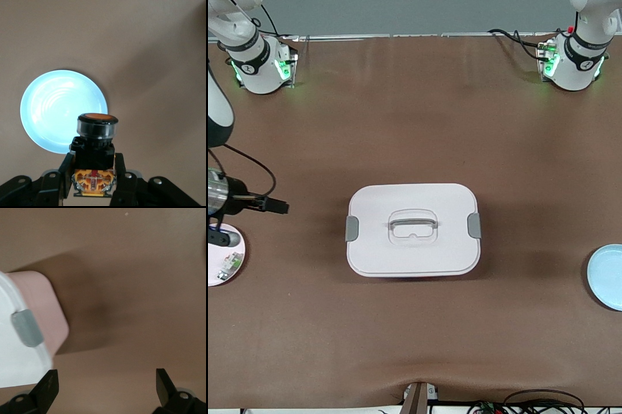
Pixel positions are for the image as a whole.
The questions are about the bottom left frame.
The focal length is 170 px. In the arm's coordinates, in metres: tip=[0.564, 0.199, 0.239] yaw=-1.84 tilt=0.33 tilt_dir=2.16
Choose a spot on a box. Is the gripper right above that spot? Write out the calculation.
Box: at (5, 337)
Where the gripper would land: (135, 300)
Error right in the image ≈ -0.212 m
Error up in the image ≈ -0.030 m
Image right, in the arm's axes = (cos(yaw), sin(yaw)) = (cos(-1.84), sin(-1.84)) = (-0.266, -0.964)
Image up, in the arm's axes = (-sin(yaw), cos(yaw)) = (0.964, -0.266)
Move = error right × image right + error up × image up = -0.212 × (-0.266, -0.964) + (-0.030) × (0.964, -0.266) = (0.027, 0.212) m
Goal = tip + move = (0.564, 0.199) + (0.027, 0.212) = (0.591, 0.411) m
Distance to move = √(0.027² + 0.212²) = 0.214 m
Lined up (within 0.02 m)? 0.214 ≥ 0.02, so no
